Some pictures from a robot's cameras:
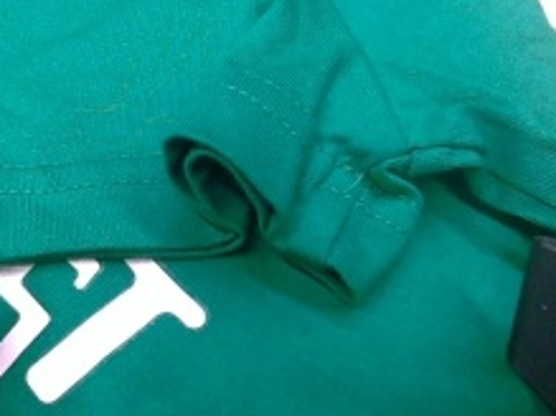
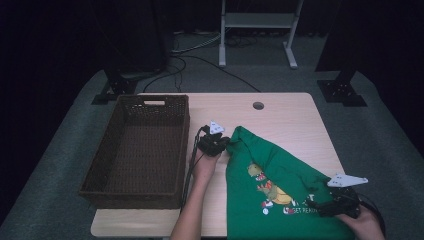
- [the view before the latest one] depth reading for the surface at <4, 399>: 8 centimeters
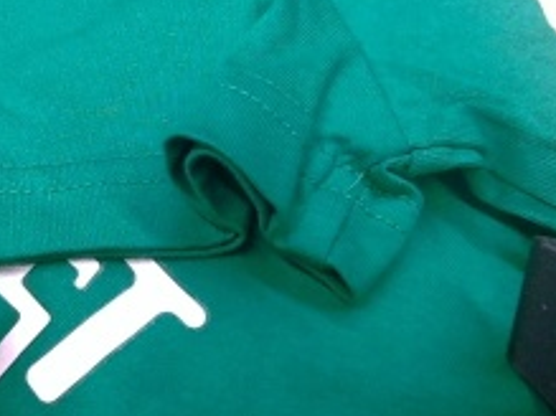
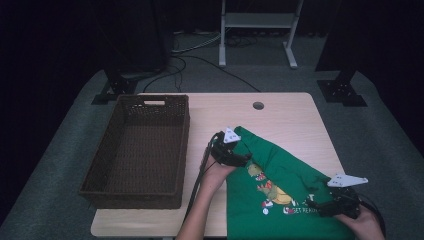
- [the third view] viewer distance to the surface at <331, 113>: 10 centimeters
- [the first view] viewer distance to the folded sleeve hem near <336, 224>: 9 centimeters
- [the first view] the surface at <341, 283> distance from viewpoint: 9 centimeters
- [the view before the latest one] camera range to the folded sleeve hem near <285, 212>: 9 centimeters
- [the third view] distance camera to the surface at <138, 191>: 9 centimeters
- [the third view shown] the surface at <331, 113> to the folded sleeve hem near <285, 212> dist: 2 centimeters
